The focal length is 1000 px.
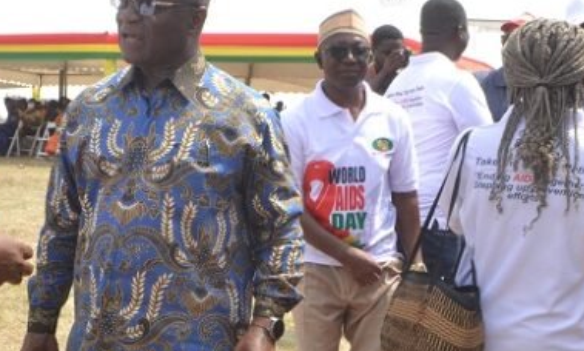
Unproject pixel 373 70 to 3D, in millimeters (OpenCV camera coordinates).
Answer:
(495, -640, 6127)

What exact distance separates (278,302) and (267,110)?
51 cm

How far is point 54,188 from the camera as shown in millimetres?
2781

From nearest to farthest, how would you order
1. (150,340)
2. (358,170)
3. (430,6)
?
1. (150,340)
2. (358,170)
3. (430,6)

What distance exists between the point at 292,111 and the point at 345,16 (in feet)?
1.53

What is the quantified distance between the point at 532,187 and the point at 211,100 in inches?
33.3

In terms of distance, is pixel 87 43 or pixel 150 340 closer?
pixel 150 340

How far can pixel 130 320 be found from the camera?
2500 millimetres

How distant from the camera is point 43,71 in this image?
78.3 ft

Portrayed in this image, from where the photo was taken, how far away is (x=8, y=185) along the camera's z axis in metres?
17.2

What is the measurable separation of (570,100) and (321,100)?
1790 millimetres

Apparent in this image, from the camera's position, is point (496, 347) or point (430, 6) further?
point (430, 6)

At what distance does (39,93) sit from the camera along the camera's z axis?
29440mm

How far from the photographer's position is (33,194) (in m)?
15.9

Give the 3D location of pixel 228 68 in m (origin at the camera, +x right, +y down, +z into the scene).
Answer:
(-1.36, -2.30, 21.62)

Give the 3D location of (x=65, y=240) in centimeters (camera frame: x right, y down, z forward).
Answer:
(-63, 18, 277)

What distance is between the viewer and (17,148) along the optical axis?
2523cm

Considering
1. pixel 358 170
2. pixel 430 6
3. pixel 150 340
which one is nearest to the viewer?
pixel 150 340

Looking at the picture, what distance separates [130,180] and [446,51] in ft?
9.97

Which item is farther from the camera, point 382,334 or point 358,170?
point 358,170

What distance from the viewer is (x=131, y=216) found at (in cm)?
250

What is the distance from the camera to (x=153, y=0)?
2543 mm

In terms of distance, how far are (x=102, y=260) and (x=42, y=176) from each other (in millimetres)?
17351
